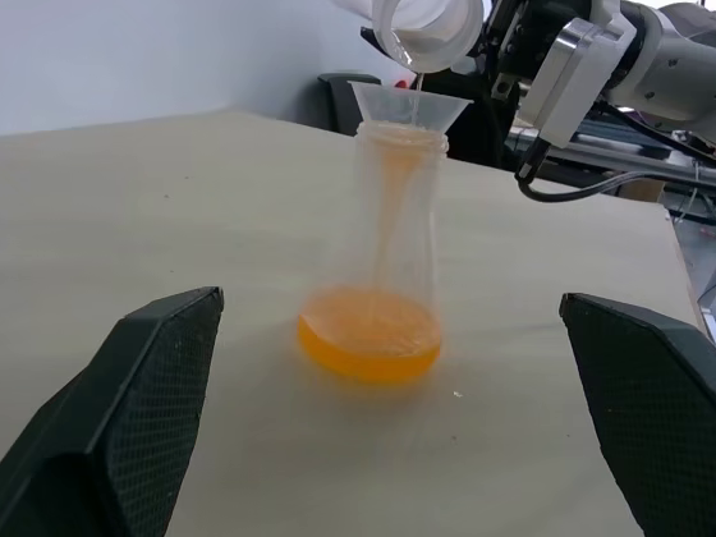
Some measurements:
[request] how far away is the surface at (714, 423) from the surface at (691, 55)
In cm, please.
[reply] 28.7
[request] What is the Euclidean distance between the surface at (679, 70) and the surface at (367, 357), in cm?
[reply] 23.5
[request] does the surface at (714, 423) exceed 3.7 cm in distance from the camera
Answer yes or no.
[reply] yes
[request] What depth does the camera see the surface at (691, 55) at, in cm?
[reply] 27.3
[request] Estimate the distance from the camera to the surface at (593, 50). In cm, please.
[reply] 22.6
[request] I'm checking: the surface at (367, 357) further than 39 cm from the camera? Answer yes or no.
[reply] no
